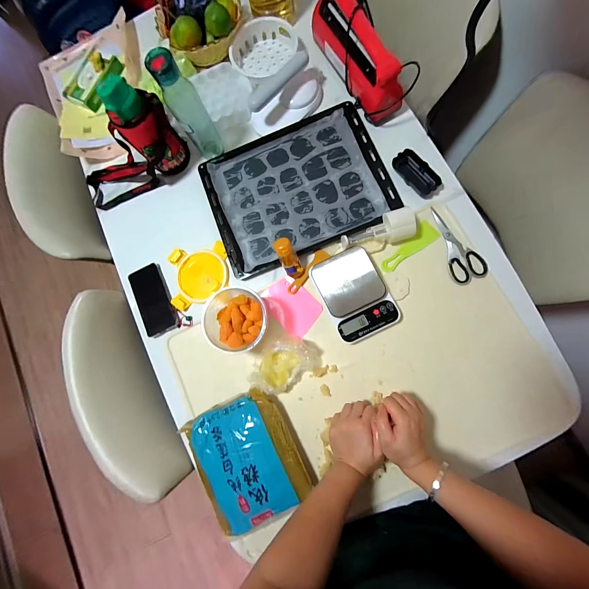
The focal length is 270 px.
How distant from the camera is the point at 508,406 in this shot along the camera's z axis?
1.706 ft

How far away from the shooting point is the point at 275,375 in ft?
1.815

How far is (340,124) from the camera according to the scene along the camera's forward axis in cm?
62.7

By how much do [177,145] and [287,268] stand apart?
38.8 centimetres

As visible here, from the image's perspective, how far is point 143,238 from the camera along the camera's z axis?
65.3 centimetres

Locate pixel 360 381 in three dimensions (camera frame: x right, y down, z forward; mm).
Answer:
(134, 176, 552)

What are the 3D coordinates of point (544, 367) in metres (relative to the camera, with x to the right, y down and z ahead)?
(0.476, 0.138, 0.515)

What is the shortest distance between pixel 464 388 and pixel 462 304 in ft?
0.543

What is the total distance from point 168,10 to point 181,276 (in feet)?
2.007

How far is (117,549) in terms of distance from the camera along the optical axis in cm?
119.4

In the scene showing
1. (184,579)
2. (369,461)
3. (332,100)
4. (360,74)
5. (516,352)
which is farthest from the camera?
(184,579)

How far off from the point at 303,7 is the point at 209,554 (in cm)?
215.8

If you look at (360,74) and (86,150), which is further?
(86,150)

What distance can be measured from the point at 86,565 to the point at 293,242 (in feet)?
5.527

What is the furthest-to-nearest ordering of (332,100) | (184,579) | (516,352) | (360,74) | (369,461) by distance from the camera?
(184,579) → (332,100) → (360,74) → (516,352) → (369,461)

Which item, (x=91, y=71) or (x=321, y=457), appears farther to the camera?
(x=91, y=71)

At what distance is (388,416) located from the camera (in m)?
0.452

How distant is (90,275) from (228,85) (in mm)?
1335

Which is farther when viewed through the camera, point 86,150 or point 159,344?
point 86,150

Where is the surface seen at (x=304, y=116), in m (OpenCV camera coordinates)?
(0.025, -0.430, 0.648)

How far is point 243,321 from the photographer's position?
0.513 meters

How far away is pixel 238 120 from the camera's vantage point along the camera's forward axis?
652mm

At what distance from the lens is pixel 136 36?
2.413 feet
